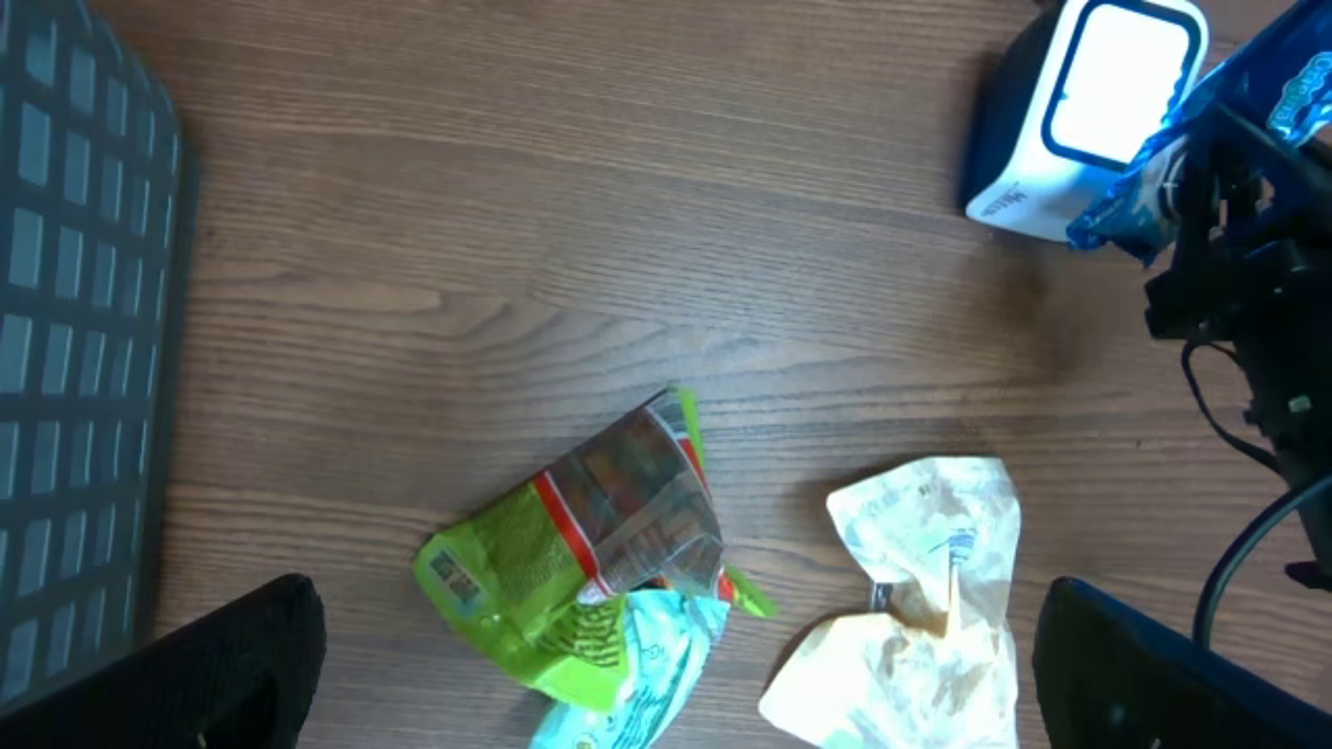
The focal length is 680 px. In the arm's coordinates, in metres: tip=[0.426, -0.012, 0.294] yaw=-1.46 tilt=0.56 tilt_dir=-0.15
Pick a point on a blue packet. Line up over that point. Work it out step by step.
Blue packet: at (1274, 80)
Spot straight below the gripper: (585, 482)
Gap right in the picture: about 0.288 m
Gap up in the picture: about 0.180 m
Picture right, in the arm's axes = (cos(yaw), sin(yaw)) = (cos(-1.46), sin(-1.46)) = (0.111, -0.994)
Picture up, in the arm's axes = (-sin(yaw), cos(yaw)) = (0.994, 0.111)
Move = gap right * picture right + gap up * picture up = 0.288 * (0.111, -0.994) + 0.180 * (0.994, 0.111) = (0.211, -0.266) m
New position = tip + move = (0.426, -0.012) + (0.211, -0.266) = (0.637, -0.278) m
Length of the move = sqrt(0.211^2 + (-0.266)^2) = 0.340 m
Lined up before the move (within 0.02 m)? 0.340 >= 0.02, so no
